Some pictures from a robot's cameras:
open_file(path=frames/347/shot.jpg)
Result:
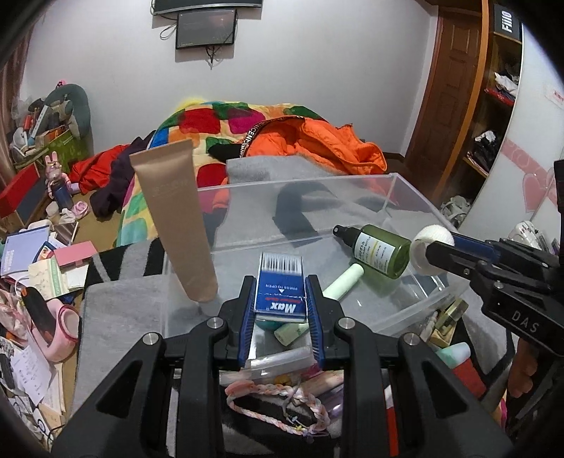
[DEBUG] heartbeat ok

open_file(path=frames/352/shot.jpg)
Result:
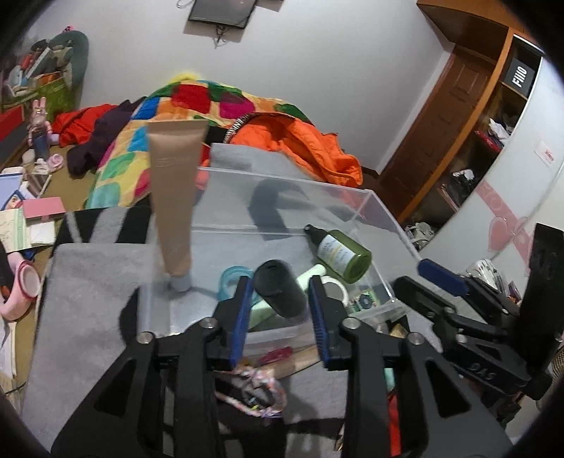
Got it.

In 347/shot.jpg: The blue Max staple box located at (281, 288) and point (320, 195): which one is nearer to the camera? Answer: The blue Max staple box located at (281, 288).
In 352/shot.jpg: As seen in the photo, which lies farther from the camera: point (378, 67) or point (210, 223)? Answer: Point (378, 67).
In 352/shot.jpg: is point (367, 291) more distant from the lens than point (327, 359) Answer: Yes.
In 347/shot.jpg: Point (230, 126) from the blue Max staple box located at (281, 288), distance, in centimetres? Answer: About 73.7 centimeters.
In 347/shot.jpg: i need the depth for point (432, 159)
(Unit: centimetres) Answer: About 172.0 centimeters.
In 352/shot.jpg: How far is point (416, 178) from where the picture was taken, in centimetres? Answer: About 185.0 centimeters.
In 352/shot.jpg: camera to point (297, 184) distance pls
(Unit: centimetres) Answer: About 23.3 centimeters.
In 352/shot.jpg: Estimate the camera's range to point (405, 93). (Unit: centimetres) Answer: About 164.4 centimeters.
